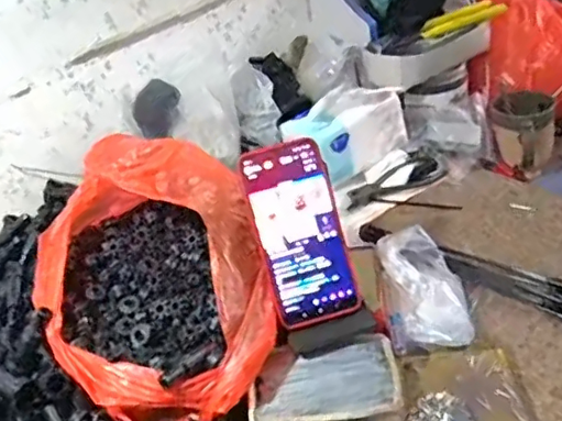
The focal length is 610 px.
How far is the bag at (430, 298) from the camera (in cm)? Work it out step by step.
Edge pixels: (405, 228), (436, 349)
Physical span across the view ≈ 12.3 cm
Apparent span = √((436 − 405)² + (349 − 228)²) = 125 px
Depth = focal length × physical span / apparent span = 610 × 12.3 / 125 = 60.0 cm
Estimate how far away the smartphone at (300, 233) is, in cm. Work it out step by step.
Edge pixels: (276, 143), (326, 321)
Physical span across the view ≈ 16.8 cm
Apparent span = √((326 − 276)² + (321 − 143)²) = 185 px
Depth = focal length × physical span / apparent span = 610 × 16.8 / 185 = 55.4 cm
